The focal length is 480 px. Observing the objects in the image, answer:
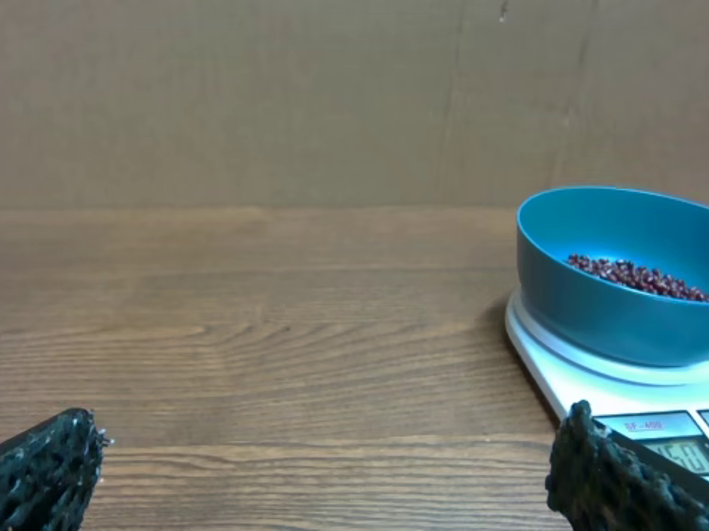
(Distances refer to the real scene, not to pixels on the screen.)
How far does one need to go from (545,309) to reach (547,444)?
87 mm

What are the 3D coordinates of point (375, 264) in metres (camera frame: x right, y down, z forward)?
(0.021, -0.001, 0.491)

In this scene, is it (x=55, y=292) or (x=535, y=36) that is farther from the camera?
(x=535, y=36)

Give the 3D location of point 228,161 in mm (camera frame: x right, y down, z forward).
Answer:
(-155, -128, 582)

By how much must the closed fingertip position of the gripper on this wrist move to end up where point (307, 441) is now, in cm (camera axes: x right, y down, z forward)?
(-2.4, 7.6, 20.1)

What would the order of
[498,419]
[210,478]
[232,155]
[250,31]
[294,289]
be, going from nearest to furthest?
[210,478]
[498,419]
[294,289]
[250,31]
[232,155]

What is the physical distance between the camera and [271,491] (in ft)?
0.87

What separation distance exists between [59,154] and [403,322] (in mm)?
463

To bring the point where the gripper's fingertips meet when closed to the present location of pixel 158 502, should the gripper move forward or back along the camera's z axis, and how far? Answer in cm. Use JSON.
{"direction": "forward", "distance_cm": 16.2}

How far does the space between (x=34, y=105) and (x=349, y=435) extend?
1.704ft

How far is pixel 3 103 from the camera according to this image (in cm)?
52.8

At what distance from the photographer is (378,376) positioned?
34.9 cm

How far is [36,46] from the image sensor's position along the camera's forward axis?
1.646 ft

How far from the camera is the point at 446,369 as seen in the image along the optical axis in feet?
1.17

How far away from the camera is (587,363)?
1.051 feet

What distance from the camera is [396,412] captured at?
0.32 metres

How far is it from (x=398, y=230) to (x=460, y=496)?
1.100 feet

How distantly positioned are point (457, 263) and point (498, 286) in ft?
0.17

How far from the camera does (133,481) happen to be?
26.7 centimetres

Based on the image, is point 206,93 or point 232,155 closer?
point 206,93

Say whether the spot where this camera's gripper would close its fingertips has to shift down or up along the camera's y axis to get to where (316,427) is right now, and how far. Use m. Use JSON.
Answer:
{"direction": "down", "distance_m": 0.070}

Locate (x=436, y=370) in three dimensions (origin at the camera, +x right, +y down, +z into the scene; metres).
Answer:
(0.060, 0.078, 0.357)

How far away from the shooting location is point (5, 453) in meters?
0.07

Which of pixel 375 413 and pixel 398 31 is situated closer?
pixel 375 413

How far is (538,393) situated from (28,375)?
1.196 feet

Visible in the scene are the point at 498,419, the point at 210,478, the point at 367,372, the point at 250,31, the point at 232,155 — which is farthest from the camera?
the point at 232,155

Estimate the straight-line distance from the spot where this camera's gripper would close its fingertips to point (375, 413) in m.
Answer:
0.23
